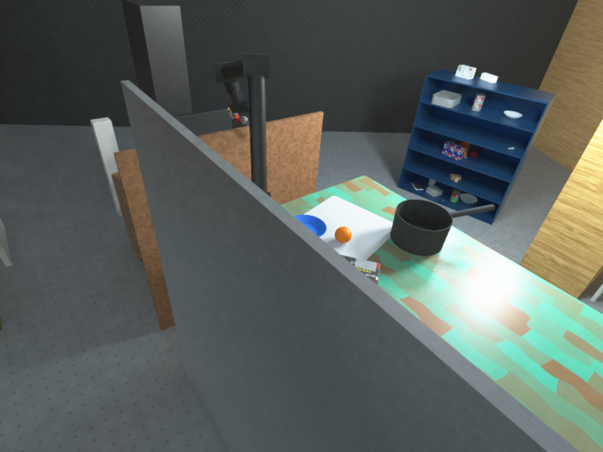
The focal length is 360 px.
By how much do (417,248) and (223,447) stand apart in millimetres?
1152

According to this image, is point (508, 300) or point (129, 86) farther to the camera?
point (508, 300)

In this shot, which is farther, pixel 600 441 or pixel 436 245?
pixel 436 245

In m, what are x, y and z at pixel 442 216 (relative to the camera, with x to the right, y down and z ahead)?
(0.527, -0.035, 1.336)

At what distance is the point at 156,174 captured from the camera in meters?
0.922

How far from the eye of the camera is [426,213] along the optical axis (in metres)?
1.384

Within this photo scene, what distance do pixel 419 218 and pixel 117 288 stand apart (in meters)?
1.796

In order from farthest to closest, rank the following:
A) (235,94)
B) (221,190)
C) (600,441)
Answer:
(235,94) → (600,441) → (221,190)

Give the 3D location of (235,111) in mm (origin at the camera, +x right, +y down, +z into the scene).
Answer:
(-267, -465, 1451)

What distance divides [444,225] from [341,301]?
104.1 cm

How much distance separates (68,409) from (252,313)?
1.464 m

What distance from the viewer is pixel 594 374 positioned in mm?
934

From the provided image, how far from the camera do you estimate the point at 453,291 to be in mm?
1143

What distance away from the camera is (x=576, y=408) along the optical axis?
2.810ft

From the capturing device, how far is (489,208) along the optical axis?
1303mm

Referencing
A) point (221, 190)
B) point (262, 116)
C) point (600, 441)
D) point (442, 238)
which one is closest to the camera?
point (221, 190)

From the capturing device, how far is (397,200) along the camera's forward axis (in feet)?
5.167

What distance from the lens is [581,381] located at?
916mm

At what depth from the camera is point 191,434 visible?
60.61 inches

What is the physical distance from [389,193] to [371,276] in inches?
24.21

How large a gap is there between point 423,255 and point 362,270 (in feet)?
0.932

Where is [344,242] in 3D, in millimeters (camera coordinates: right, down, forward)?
(153, 61, 1288)

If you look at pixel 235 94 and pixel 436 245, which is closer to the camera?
pixel 436 245
